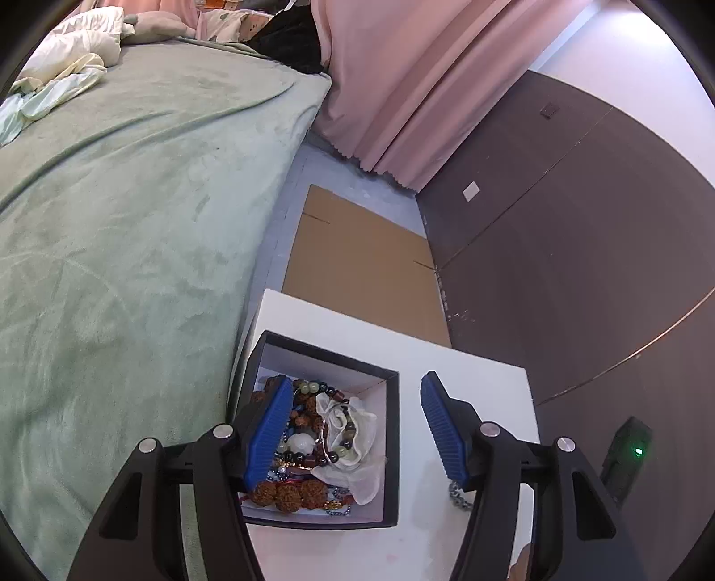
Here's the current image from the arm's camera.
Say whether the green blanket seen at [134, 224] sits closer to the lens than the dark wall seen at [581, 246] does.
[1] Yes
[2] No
1
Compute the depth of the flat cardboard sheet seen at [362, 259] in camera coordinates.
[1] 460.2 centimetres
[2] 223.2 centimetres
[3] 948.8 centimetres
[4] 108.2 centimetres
4
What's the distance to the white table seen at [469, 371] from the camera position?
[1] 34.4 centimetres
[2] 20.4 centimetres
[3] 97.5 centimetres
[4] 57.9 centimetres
1
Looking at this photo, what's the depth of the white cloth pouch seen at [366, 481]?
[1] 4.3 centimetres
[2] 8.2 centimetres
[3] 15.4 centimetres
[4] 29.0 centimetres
3
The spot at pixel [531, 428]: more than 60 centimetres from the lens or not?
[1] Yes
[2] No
2
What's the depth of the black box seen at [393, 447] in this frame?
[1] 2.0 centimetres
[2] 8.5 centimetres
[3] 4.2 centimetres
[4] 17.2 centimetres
4
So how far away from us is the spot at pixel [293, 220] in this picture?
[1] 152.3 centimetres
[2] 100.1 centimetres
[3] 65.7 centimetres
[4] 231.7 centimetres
2
